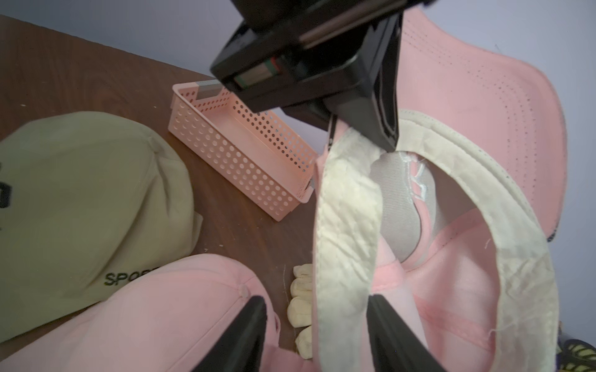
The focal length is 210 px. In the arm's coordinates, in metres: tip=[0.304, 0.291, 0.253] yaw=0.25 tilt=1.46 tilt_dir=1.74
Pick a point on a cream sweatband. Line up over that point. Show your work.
Cream sweatband: at (345, 225)
Spot straight below the gripper: (308, 305)
Error right in the picture ≈ -0.006 m, ignoring height (the point only appears right of the landing spot because of the viewpoint)
Error up in the picture ≈ 0.018 m
Picture right, in the arm's axes = (cos(yaw), sin(yaw)) = (cos(0.25), sin(0.25)) = (0.969, 0.247)
Picture up, in the arm's axes = (-sin(yaw), cos(yaw)) = (-0.247, 0.969)
Move = error right × picture right + error up × picture up = -0.006 × (0.969, 0.247) + 0.018 × (-0.247, 0.969) = (-0.010, 0.016) m
Target = tip + move = (0.304, 0.291) + (-0.010, 0.016) = (0.294, 0.307) m
Length of the move = √((-0.010)² + 0.016²) = 0.019 m
Lined up to begin with (within 0.02 m)? 0.019 < 0.02, so yes
